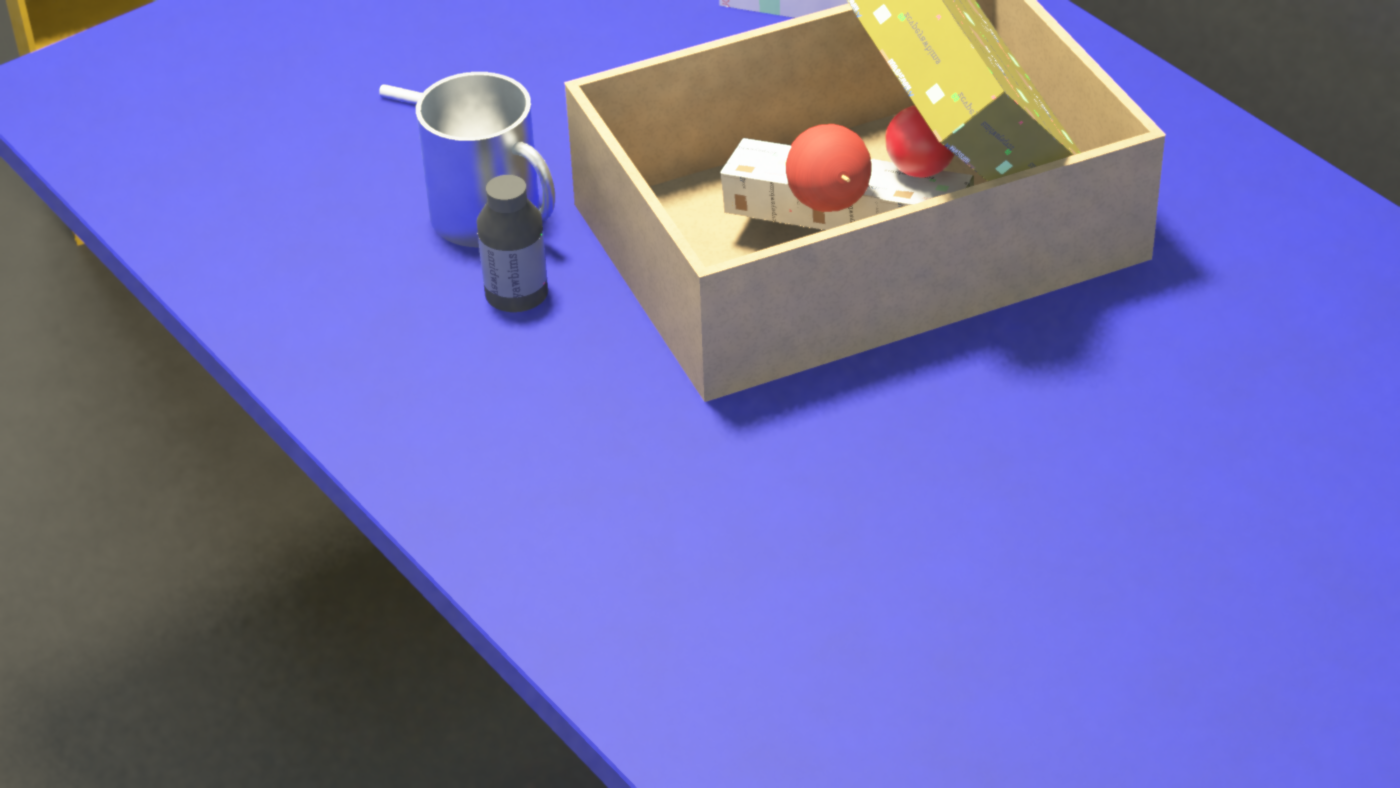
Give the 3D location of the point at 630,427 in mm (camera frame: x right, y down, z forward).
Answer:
(-51, 24, 1920)

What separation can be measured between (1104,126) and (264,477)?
1299mm

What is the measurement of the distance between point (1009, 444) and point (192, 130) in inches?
30.07

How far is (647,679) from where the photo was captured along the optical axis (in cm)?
173.9

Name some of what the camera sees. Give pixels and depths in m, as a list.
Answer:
- mug (476, 158): 2.020 m
- bottle (511, 247): 1.976 m

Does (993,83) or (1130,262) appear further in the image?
(1130,262)

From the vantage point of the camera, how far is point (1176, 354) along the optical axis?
196.1 centimetres

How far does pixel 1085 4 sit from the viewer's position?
249.9 centimetres

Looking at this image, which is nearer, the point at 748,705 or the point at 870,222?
the point at 748,705

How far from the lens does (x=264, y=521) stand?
9.681ft

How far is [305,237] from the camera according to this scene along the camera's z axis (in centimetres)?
209.5

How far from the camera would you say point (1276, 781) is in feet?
5.45

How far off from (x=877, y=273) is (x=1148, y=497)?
0.26 metres

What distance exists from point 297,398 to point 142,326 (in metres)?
1.31

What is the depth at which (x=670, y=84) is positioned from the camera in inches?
81.43

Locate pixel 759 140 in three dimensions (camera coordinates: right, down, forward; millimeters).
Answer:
(48, -207, 2143)

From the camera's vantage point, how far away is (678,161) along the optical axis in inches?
83.52

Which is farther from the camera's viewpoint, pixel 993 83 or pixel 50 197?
pixel 50 197
